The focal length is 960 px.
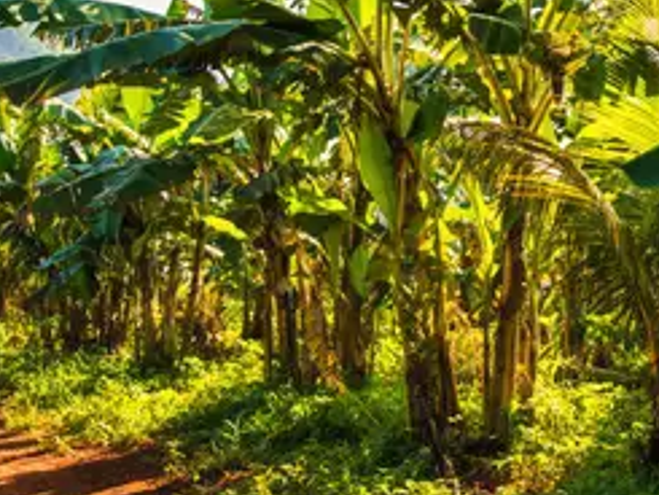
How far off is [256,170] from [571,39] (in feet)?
13.4

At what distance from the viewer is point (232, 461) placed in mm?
7859

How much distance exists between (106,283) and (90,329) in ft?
5.59

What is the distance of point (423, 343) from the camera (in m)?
7.21

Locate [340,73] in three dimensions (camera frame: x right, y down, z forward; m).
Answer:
(0.07, -1.14, 6.28)

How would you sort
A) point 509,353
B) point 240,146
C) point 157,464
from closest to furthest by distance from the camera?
point 509,353, point 157,464, point 240,146

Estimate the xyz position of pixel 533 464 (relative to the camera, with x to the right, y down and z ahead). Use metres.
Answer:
(1.34, 1.40, 6.37)

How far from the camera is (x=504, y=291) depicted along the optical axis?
6850 millimetres

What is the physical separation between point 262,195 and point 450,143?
3160mm

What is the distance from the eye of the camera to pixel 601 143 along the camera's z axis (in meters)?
5.71

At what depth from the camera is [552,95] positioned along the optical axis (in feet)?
21.3

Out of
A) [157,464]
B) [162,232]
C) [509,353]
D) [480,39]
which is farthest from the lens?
[162,232]

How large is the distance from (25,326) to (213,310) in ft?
23.4

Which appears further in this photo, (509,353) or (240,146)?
(240,146)

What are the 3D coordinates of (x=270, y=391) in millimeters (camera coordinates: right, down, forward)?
(-547, 1370, 9688)

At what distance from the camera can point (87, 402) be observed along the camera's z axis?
1094 cm

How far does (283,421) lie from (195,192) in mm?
4506

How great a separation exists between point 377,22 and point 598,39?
1498 millimetres

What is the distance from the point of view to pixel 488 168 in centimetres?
550

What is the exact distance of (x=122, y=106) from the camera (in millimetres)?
12218

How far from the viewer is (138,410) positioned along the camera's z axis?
1008 cm

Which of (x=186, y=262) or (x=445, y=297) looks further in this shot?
(x=186, y=262)

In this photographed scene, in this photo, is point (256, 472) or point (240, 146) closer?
point (256, 472)
